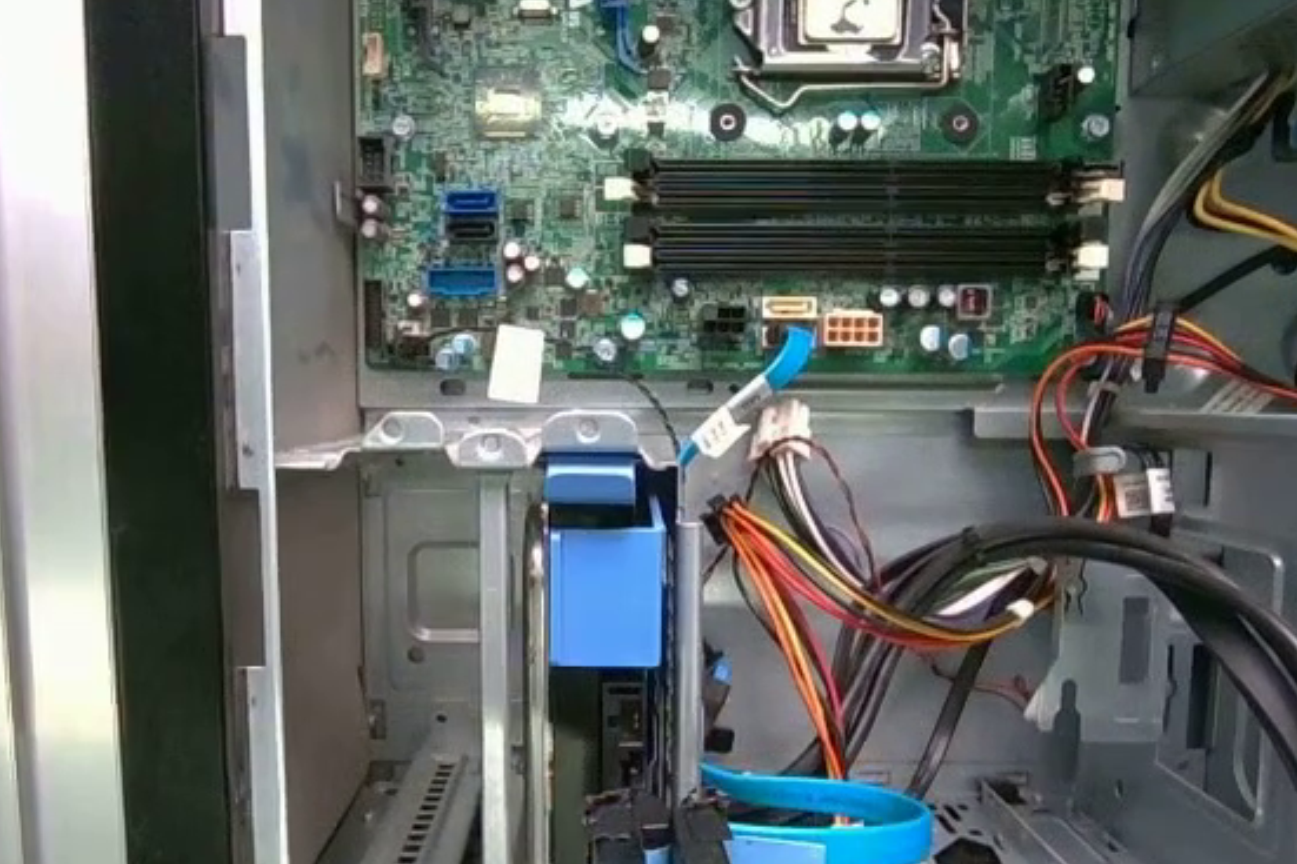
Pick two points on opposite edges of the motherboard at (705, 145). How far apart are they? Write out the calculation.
True span ≈ 24.5 cm
Edges: (358, 145), (1112, 145)
Apparent span = 1112 - 358 = 754 px
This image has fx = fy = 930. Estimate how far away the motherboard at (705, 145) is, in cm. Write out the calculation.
Distance from the camera = focal length × true span / apparent span = 930 × 24.5 / 754 = 30.2 cm
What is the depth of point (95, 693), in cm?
34.6
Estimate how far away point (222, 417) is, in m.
0.160
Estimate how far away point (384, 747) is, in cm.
33.8
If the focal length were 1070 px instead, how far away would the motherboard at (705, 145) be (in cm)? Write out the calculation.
Distance from the camera = focal length × true span / apparent span = 1070 × 24.5 / 754 = 34.8 cm
